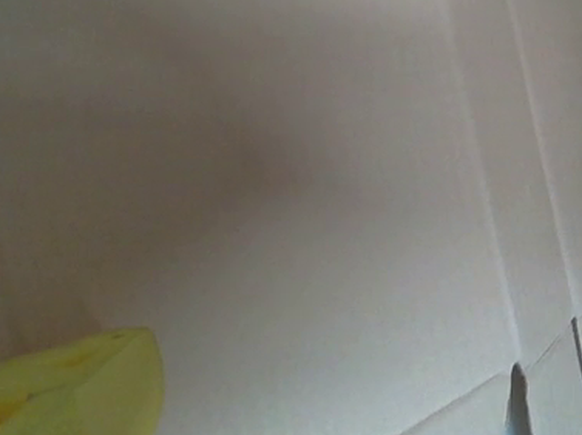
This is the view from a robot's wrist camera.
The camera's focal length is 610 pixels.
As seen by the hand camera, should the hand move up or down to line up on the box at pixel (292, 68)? up
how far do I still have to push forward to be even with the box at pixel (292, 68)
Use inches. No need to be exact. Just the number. 2
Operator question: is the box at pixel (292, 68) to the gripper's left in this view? yes
